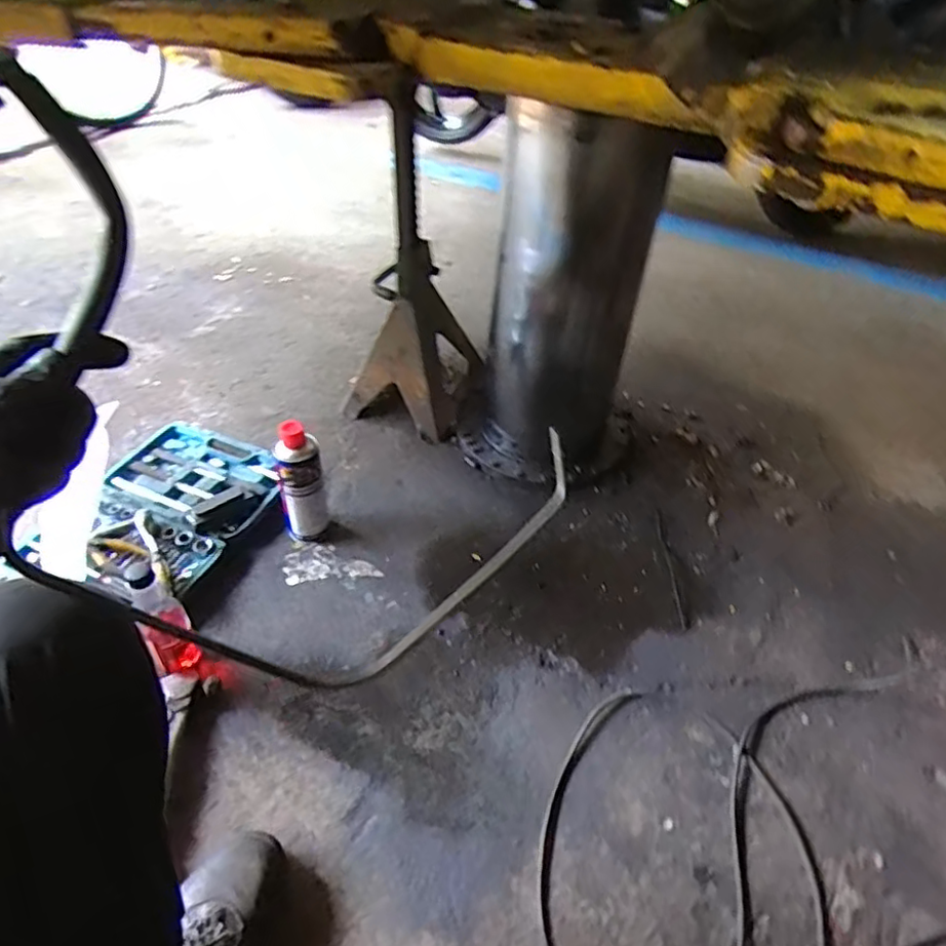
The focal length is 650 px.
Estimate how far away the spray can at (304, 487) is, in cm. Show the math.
Edges: (290, 419), (313, 540)
True size ~ 19.0 cm
Apparent size = sqrt((313 - 290)**2 + (540 - 419)**2) = 123 px
Distance from the camera = focal length * true size / apparent size = 650 * 19.0 / 123 = 100.4 cm
